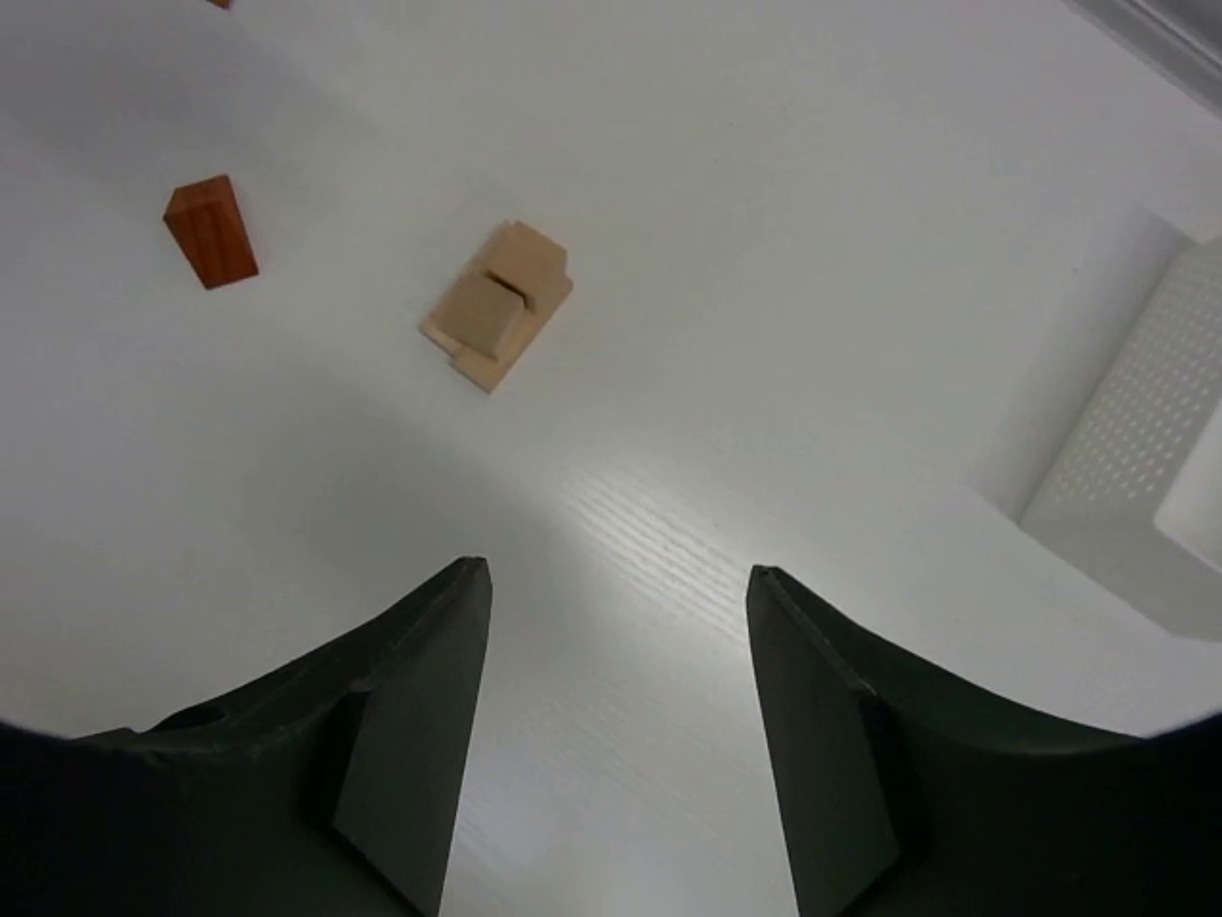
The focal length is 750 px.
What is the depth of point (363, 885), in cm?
8.0
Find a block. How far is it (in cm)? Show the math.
Location: (205, 224)
Edges: (192, 185), (224, 283)
Size in the image = sqrt((224 - 192)^2 + (283 - 185)^2) = 103 px
Real size ≈ 5.2 cm
Distance = focal length * real size / size in the image = 750 * 5.2 / 103 = 37.9 cm
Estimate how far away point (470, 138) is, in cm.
41.7
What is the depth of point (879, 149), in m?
0.44
